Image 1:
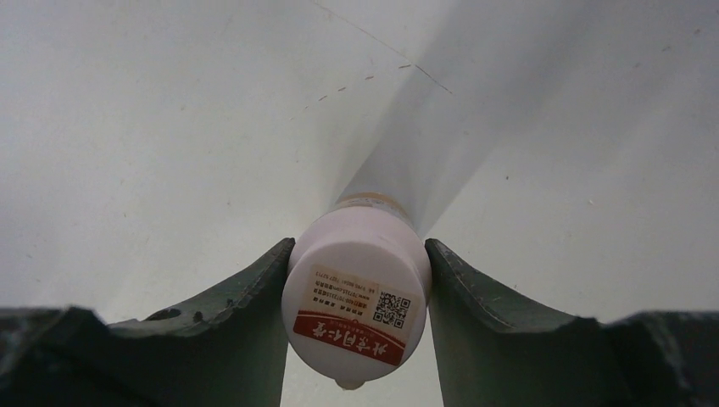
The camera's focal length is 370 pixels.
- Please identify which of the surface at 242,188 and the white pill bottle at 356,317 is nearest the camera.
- the white pill bottle at 356,317
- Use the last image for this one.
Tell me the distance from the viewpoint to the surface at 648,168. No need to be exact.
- 0.19 metres
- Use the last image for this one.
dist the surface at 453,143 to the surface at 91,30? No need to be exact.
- 0.21 metres
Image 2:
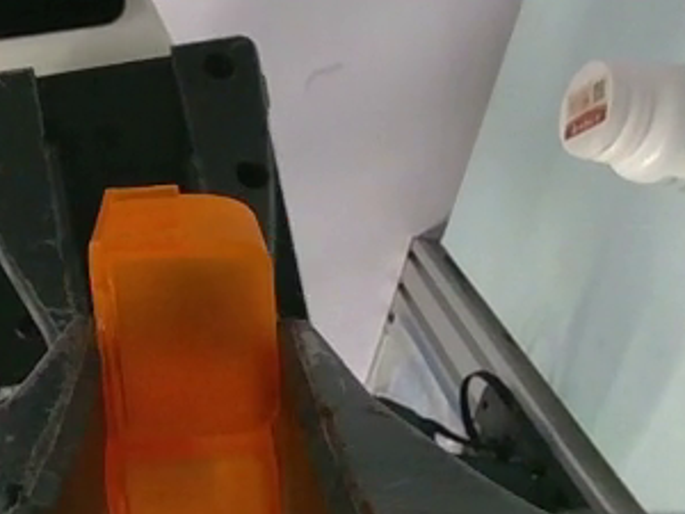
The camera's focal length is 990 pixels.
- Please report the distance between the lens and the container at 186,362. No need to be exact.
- 0.12 metres
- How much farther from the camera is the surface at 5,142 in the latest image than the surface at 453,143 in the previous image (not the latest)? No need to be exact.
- 0.03 metres
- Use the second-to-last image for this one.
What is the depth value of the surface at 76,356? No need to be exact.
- 0.04 metres
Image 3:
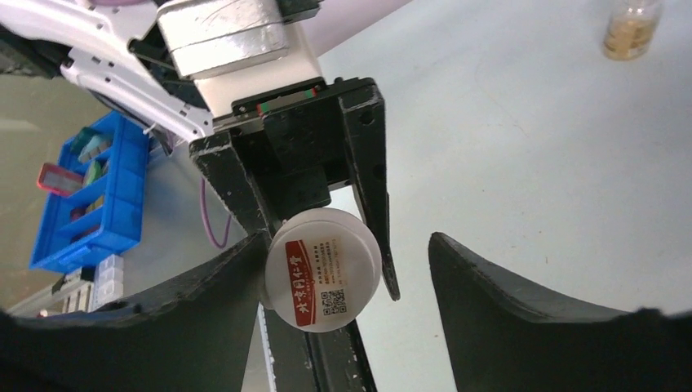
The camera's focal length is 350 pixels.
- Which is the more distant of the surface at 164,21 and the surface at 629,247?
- the surface at 629,247
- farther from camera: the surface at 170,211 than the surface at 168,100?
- yes
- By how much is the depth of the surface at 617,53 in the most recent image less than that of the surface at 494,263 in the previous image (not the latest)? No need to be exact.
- 0.25 metres
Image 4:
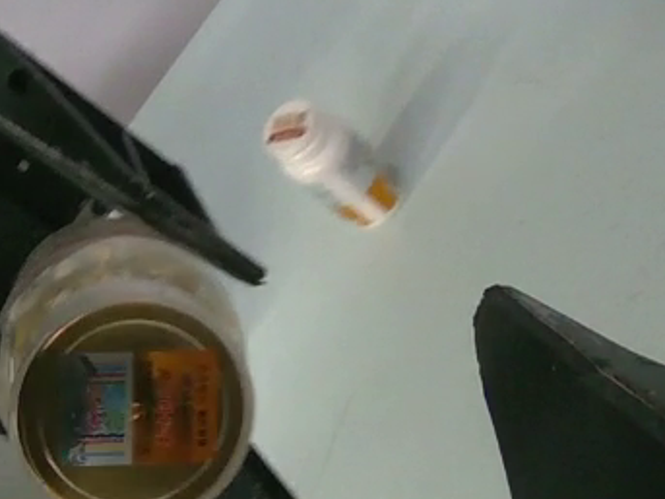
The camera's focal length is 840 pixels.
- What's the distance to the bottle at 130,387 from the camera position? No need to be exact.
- 0.17 metres
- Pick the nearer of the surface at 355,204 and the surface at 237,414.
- the surface at 237,414
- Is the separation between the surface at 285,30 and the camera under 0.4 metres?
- no
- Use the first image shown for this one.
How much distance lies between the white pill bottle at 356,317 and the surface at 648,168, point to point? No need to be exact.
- 0.18 metres
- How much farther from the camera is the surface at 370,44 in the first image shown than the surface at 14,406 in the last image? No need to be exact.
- 0.03 metres
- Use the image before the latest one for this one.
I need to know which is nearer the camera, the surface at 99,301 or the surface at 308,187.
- the surface at 308,187
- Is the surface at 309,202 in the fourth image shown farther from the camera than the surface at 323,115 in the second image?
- no
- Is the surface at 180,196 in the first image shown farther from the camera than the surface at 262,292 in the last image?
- no
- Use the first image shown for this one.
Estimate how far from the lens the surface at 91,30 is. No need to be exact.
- 0.20 metres
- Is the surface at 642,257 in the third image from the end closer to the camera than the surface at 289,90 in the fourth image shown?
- yes
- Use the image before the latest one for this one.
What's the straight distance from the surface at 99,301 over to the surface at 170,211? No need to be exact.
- 0.21 metres
